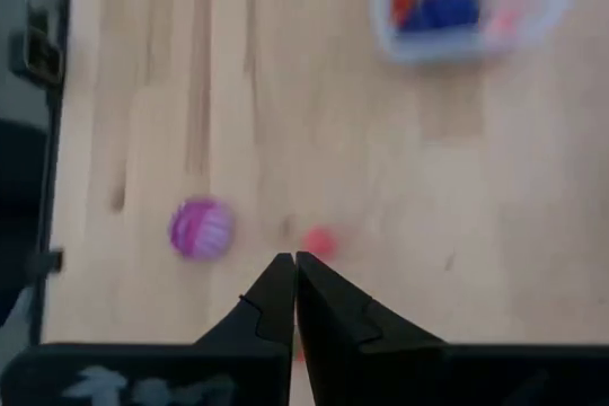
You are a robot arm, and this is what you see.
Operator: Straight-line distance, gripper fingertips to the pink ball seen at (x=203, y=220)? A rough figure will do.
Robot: 194 mm.
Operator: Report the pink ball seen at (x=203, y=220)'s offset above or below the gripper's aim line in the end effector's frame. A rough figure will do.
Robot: Down 60 mm.
